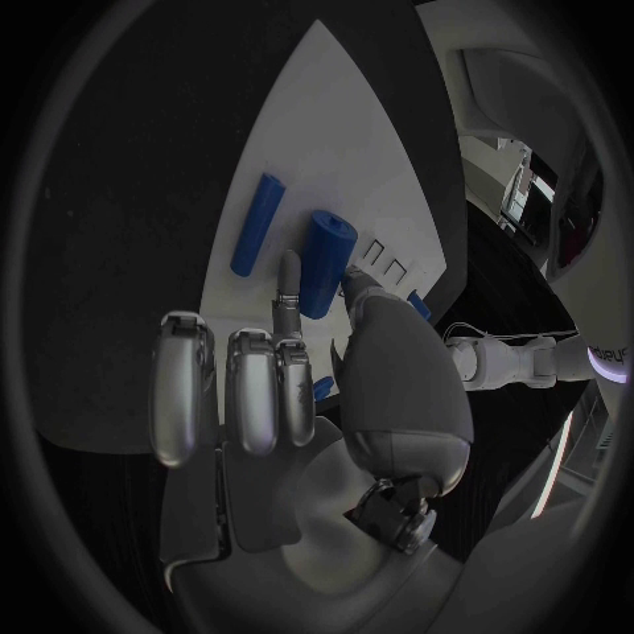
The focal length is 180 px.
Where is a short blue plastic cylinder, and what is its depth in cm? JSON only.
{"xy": [325, 263], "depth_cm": 11.1}
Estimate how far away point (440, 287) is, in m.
0.38
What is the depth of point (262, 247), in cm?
11.2
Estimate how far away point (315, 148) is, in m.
0.09
